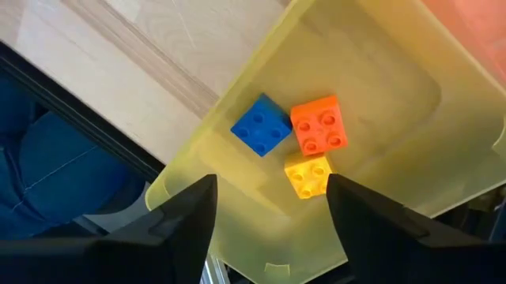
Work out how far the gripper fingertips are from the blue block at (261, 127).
7.2 cm
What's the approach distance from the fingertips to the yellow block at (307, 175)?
7.1 cm
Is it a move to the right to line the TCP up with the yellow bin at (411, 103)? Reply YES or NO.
YES
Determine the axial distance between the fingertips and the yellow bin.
7.2 cm
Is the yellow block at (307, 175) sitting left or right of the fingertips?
right
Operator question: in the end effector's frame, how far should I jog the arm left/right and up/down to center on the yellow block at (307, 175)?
right 3.0 cm; down 3.3 cm
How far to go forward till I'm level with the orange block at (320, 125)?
6.4 cm
